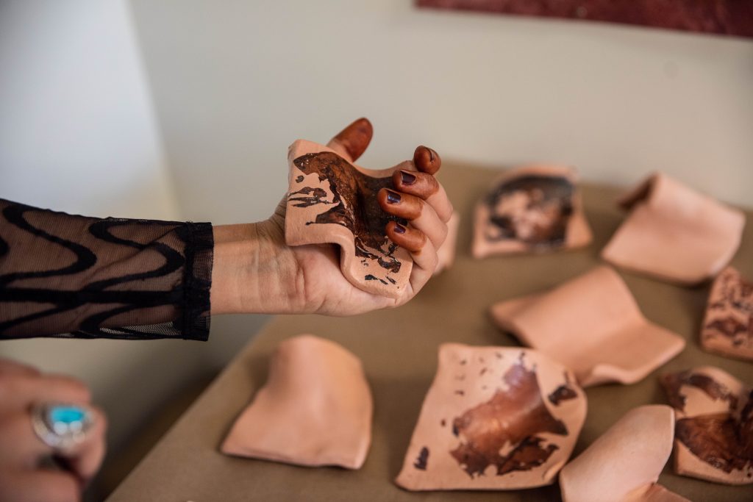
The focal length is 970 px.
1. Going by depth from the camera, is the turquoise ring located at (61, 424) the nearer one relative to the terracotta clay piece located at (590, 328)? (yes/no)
yes
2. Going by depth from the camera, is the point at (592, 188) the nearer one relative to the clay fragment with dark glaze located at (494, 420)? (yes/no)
no
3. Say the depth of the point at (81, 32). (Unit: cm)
around 72.0 cm
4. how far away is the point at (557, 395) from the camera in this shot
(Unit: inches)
around 21.0 in
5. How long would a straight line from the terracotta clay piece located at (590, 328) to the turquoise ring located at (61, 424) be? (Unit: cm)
around 33.8 cm
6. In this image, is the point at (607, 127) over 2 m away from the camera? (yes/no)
no
